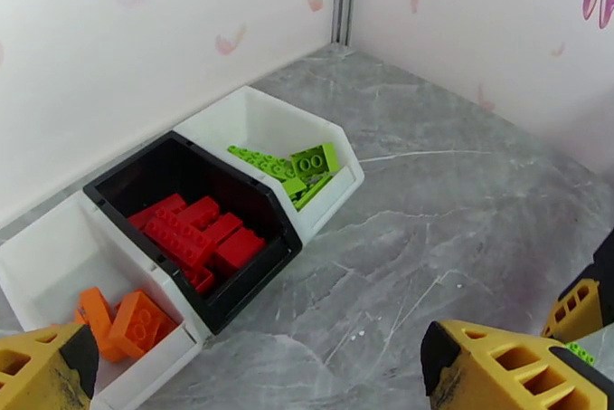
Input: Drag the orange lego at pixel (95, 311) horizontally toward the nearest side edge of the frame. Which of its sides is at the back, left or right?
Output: Right.
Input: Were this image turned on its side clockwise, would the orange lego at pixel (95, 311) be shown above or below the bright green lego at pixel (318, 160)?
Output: Above.
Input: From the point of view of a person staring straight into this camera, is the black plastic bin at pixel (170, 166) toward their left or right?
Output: Right.
